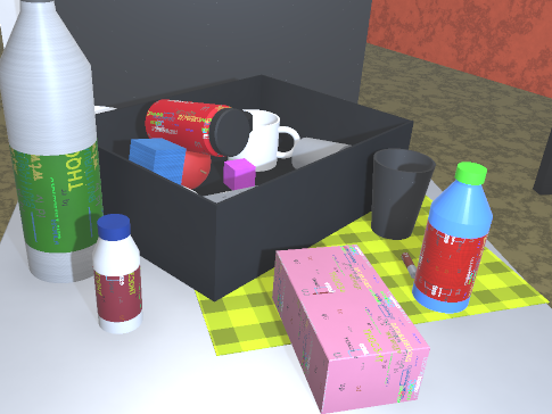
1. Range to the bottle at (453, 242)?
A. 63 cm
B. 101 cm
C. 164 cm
A
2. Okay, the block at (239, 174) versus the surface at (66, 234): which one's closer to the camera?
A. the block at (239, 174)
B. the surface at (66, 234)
B
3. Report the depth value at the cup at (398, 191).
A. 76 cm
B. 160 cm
A
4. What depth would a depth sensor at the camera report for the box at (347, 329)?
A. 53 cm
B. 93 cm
A
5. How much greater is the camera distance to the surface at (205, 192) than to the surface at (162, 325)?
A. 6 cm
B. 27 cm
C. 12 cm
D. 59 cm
B
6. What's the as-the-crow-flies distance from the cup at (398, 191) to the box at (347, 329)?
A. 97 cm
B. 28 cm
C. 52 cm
B
